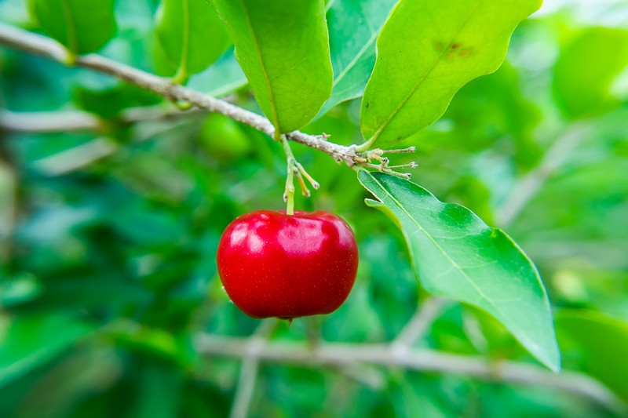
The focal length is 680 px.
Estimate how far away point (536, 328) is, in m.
0.090
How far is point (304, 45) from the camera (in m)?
0.097
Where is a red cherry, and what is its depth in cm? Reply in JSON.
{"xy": [288, 263], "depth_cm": 10.8}
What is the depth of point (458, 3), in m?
0.097
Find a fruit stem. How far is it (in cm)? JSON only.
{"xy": [290, 176], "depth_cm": 11.3}
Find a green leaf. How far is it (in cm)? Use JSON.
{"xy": [469, 261], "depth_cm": 9.7}
